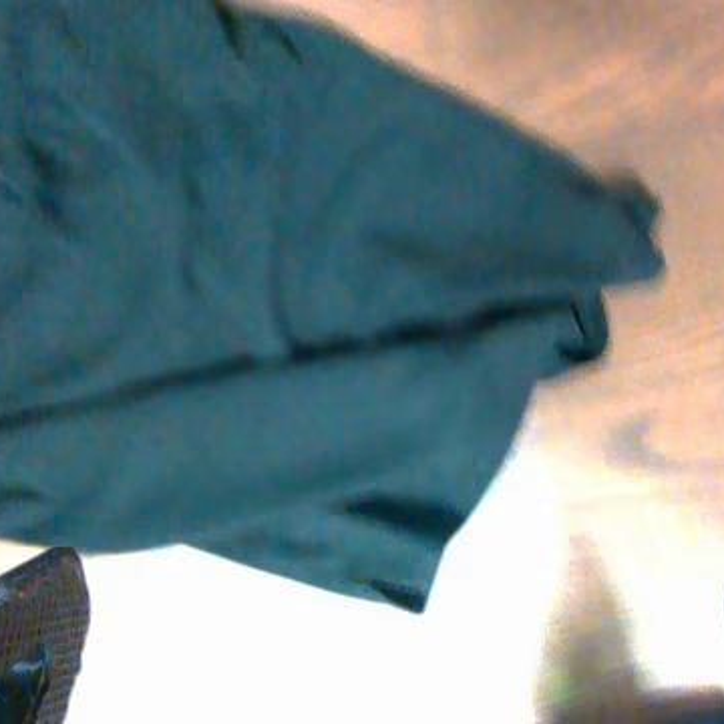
The Euclidean distance from the gripper fingertips to the dark fabric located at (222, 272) is 354 millimetres.
